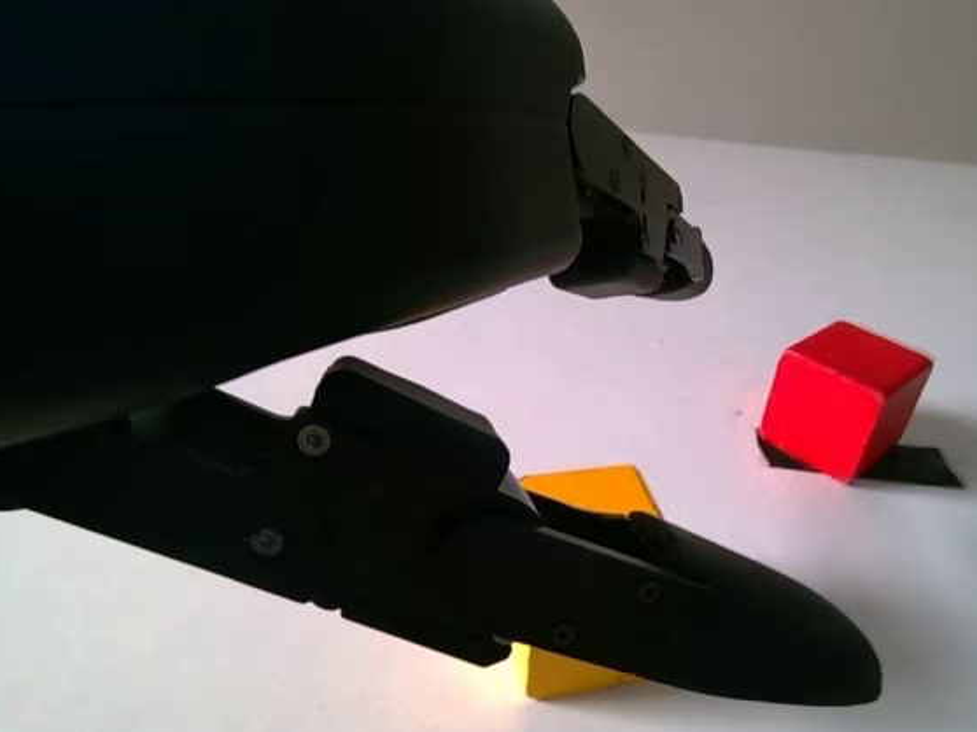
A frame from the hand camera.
**Question:** Would the robot find the red block @ <848, 386> too wide for its fingers, which open to 0.026m?
**Answer:** yes

**Question:** which way does the yellow block @ <568, 682> need to move to get to the red block @ <848, 386>? left or right?
**Answer:** right

**Question:** The yellow block @ <568, 682> is the goal: which vertical direction on screen gets the red block @ <848, 386> there?
**Answer:** down

